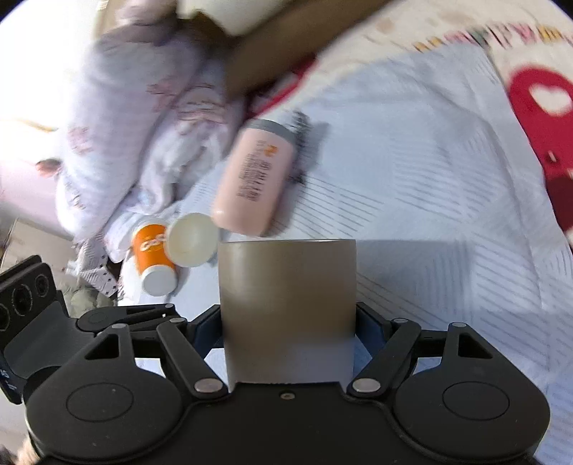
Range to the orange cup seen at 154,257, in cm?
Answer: 39.9 centimeters from the camera.
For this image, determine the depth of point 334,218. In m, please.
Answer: I'd estimate 0.215 meters.
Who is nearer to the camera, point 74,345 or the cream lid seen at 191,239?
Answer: It looks like point 74,345 is nearer.
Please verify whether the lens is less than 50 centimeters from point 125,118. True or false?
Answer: True.
